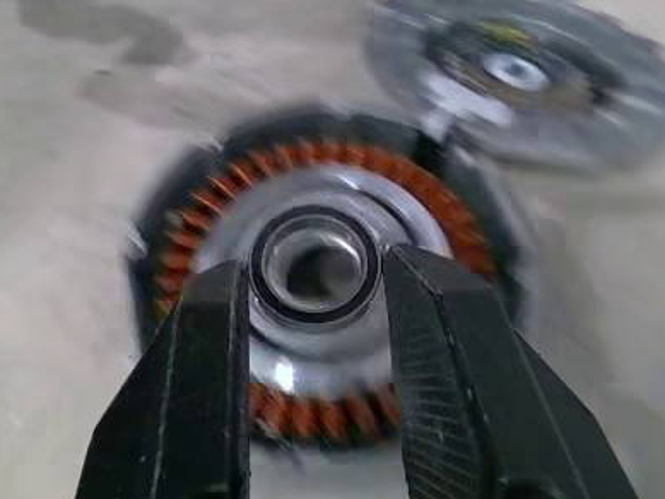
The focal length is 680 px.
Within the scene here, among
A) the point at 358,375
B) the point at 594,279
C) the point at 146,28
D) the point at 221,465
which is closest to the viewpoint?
the point at 221,465

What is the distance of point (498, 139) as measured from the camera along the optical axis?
17.8 cm

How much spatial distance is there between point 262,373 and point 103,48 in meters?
0.151

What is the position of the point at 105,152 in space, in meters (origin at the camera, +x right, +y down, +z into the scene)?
(-0.075, -0.032, 0.215)

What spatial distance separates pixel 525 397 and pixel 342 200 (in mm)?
104

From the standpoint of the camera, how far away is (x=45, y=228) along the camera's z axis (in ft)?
0.656

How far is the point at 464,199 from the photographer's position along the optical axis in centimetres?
17.2

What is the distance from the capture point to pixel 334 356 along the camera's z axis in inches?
5.83

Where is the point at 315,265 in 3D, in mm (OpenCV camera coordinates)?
(-4, 4, 161)

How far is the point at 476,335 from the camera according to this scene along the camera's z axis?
2.95 inches

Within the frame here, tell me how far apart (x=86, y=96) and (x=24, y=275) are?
2.81 inches

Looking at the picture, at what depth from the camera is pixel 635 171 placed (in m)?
0.206

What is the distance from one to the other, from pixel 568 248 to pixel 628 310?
2.2cm

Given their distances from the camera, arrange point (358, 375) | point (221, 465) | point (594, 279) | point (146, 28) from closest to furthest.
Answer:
point (221, 465)
point (358, 375)
point (594, 279)
point (146, 28)

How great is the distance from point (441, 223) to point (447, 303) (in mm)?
86

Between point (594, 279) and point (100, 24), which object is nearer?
point (594, 279)

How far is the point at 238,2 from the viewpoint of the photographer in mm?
249

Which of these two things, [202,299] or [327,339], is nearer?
[202,299]

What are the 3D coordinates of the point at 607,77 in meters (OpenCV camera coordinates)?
(0.082, -0.052, 0.209)

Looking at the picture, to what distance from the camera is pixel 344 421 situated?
0.467 feet

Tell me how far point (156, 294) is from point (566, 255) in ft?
0.361

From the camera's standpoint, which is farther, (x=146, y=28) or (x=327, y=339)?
(x=146, y=28)

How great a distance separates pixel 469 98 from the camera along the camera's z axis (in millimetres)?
185
